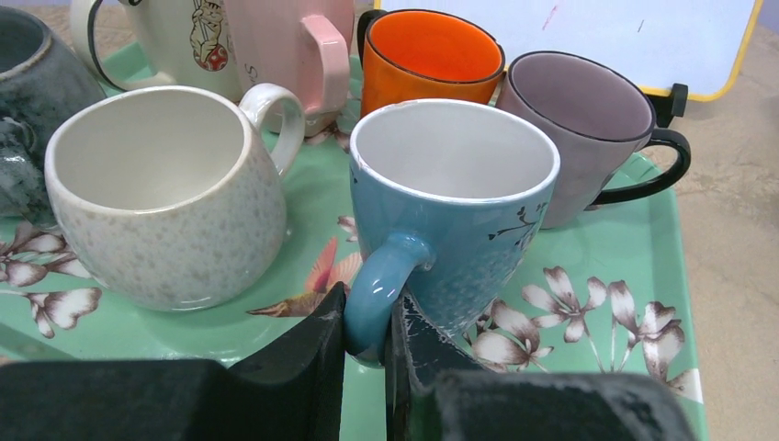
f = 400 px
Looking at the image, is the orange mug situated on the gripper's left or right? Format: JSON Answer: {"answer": "right"}
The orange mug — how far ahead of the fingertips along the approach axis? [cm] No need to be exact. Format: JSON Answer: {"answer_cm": 20}
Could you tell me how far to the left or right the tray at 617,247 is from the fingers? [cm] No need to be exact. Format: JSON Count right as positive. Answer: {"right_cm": 17}
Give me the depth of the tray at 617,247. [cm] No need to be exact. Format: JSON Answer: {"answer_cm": 28}
